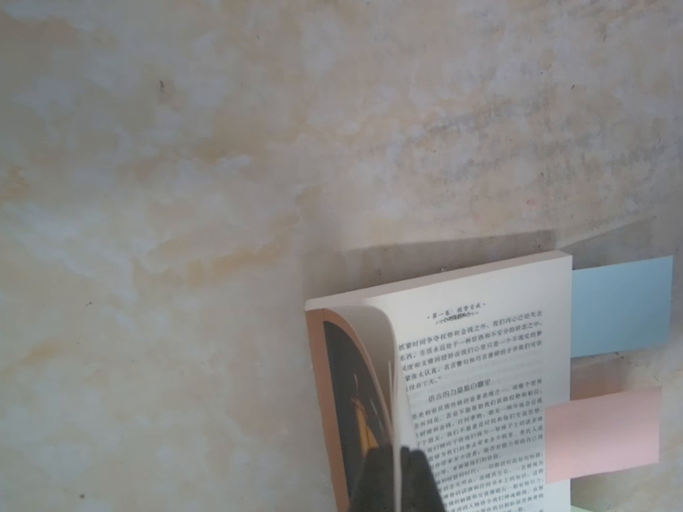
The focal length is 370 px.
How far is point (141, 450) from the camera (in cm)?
18.9
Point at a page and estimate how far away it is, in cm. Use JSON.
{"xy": [482, 331], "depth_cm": 20.1}
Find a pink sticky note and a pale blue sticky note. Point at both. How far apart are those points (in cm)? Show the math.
Pink sticky note: pixel (602, 432), depth ~ 23.2 cm
Pale blue sticky note: pixel (620, 294), depth ~ 22.1 cm
Offset across the image ~ 8.4 cm
Depth offset = 23.2 - 22.1 = 1.1 cm
Distance = sqrt(offset across the image**2 + depth offset**2) = sqrt(8.4**2 + 1.1**2) = 8.5 cm
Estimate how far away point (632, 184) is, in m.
0.212
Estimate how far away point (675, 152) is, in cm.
21.4
